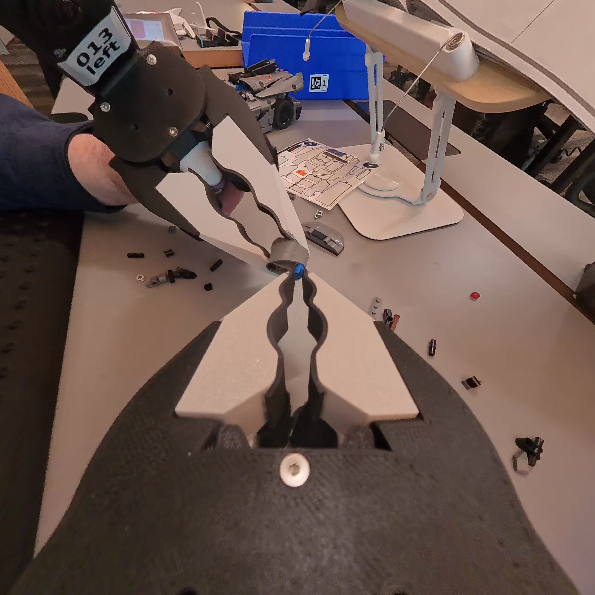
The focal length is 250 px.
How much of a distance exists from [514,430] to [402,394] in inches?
8.52

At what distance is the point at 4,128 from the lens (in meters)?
0.237

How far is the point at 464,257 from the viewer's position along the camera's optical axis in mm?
313

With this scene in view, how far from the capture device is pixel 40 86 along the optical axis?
7.436ft

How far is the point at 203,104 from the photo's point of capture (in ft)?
0.511

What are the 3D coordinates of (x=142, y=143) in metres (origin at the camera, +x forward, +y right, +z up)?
(0.157, -0.098, 0.097)

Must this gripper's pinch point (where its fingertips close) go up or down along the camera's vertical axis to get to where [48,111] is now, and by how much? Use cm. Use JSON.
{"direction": "up", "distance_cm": 146.8}

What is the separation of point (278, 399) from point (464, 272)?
0.307 metres

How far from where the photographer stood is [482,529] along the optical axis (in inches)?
1.66

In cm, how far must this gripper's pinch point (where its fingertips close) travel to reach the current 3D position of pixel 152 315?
17.3

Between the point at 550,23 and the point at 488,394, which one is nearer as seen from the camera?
the point at 550,23

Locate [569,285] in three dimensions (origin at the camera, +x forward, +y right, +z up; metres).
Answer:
(0.294, 0.320, 0.014)

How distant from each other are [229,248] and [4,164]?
0.877ft

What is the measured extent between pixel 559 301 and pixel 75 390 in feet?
1.595

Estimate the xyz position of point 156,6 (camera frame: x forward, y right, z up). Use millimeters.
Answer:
(842, -475, 983)

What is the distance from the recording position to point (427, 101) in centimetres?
197.9

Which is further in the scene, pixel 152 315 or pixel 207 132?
pixel 152 315

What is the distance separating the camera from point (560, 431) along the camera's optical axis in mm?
204

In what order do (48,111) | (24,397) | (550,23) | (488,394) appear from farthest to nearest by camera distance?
(48,111), (488,394), (24,397), (550,23)

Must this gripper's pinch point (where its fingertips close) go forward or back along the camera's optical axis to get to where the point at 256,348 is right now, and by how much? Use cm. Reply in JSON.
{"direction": "back", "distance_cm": 7.0}

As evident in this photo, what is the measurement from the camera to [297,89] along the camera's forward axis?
0.449 metres

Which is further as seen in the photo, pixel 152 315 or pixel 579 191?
pixel 579 191

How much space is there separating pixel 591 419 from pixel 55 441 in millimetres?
427

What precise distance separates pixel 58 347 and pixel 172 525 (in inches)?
10.06

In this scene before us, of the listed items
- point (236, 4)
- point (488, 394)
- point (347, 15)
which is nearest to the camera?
point (488, 394)

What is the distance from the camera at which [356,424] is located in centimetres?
6.5

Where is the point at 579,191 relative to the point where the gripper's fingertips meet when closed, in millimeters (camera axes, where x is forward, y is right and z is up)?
(716, 981, 354)
